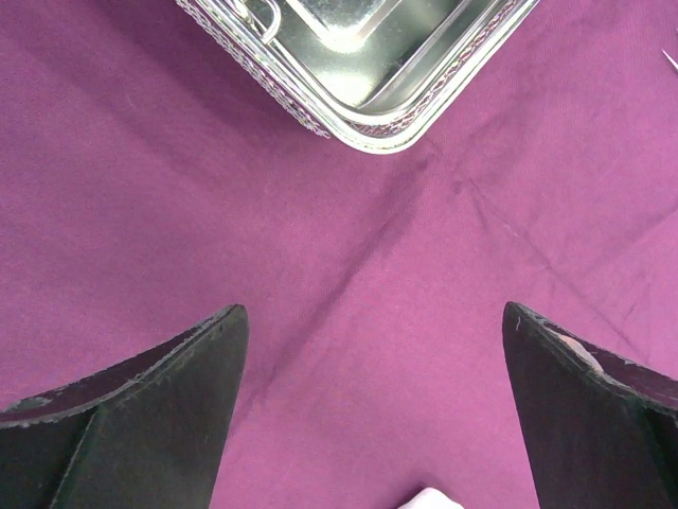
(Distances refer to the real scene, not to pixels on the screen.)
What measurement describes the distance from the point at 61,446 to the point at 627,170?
0.340 metres

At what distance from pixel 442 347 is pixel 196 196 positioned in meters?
0.168

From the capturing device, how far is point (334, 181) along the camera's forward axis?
245 millimetres

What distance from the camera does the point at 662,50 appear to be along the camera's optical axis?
284mm

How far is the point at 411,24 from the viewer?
23.4cm

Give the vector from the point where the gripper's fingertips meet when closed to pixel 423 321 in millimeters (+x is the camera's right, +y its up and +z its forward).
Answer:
(40, -22, 128)

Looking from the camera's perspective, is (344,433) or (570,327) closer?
(344,433)

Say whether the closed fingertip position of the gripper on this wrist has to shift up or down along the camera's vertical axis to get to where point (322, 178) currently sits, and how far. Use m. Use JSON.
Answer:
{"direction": "up", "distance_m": 0.059}

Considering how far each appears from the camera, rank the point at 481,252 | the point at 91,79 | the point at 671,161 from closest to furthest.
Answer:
1. the point at 91,79
2. the point at 481,252
3. the point at 671,161

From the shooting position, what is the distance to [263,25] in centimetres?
16.1

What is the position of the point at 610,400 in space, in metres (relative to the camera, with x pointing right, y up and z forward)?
(0.047, -0.025, 0.075)

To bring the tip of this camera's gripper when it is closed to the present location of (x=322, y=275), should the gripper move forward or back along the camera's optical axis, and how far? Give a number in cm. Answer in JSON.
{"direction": "forward", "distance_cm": 10.5}

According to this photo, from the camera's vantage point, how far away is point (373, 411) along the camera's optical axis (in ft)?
0.918

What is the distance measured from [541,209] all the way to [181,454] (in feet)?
0.838

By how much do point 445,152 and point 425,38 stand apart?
61 millimetres

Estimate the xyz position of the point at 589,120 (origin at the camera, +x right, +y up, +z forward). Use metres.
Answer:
(0.161, 0.086, 0.280)

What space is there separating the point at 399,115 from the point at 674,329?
0.308 m

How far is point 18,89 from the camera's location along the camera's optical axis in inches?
8.00

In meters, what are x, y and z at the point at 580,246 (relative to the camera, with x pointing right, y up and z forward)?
(0.164, 0.005, 0.297)

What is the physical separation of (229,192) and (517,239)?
17.6cm

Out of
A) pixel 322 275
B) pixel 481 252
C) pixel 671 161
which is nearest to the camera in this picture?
pixel 322 275

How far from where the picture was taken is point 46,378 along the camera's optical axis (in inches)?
9.01

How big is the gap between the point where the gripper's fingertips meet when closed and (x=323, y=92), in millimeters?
86

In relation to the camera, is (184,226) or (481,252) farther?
(481,252)

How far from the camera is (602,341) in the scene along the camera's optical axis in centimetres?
32.0

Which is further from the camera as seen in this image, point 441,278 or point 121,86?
point 441,278

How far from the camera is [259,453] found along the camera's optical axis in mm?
265
